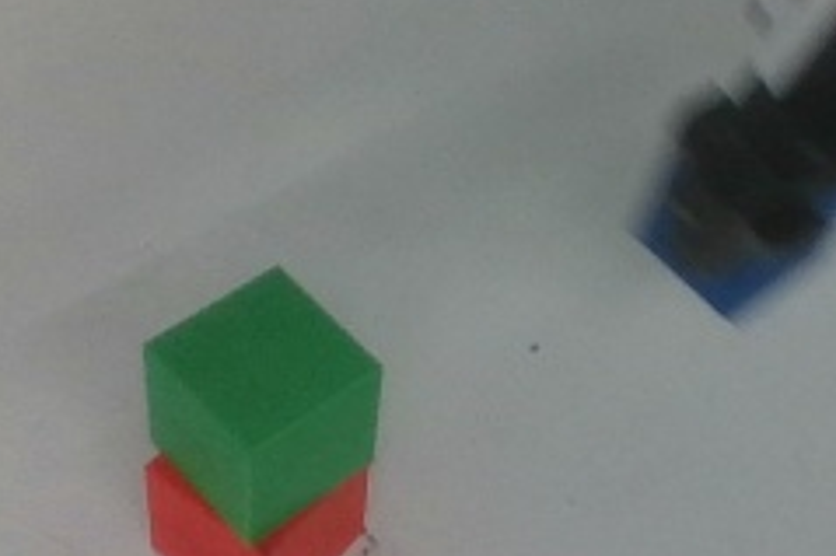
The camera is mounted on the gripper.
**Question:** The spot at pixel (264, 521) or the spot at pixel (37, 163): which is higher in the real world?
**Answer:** the spot at pixel (264, 521)

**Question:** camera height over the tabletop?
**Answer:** 47.9 cm

